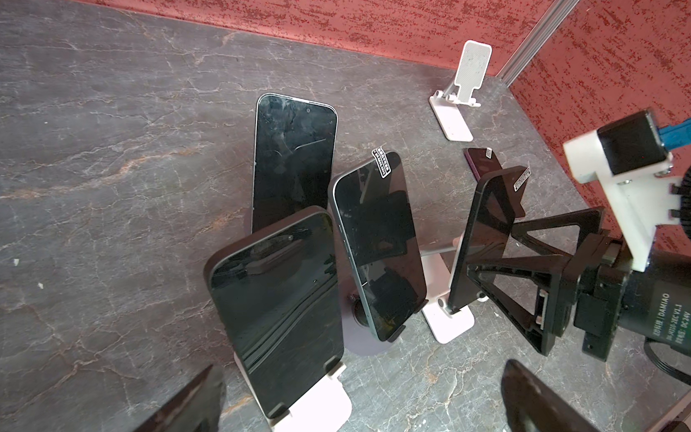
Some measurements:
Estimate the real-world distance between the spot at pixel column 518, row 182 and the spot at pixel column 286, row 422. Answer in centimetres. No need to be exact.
Close to 30 cm.
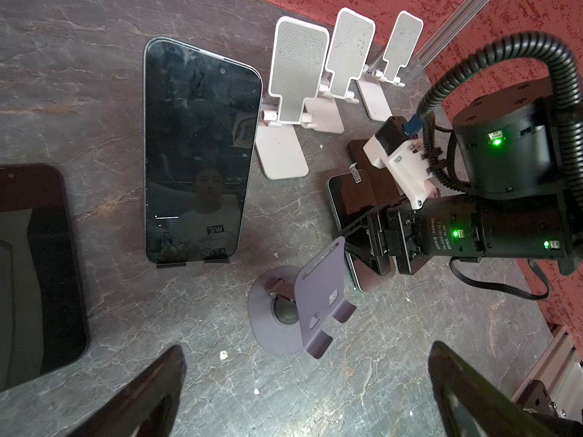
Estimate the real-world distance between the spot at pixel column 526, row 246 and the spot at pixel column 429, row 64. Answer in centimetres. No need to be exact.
Close to 72 cm.
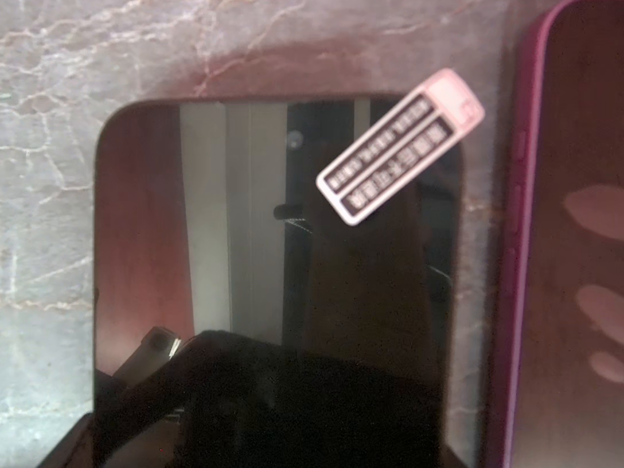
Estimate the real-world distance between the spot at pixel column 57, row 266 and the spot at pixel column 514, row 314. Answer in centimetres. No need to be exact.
Close to 11 cm.
